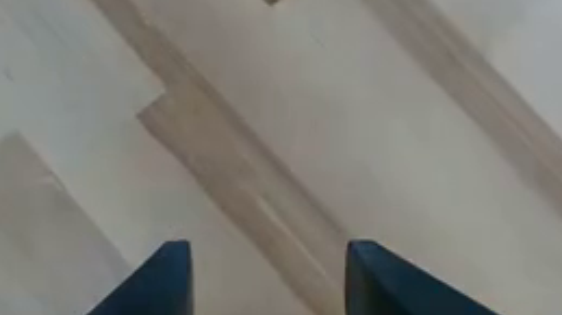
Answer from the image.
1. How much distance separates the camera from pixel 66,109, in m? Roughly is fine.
0.22 m.
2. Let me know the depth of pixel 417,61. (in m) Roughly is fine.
0.24 m.
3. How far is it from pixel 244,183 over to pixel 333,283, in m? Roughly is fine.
0.04 m.
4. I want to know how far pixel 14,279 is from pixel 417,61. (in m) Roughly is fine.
0.15 m.
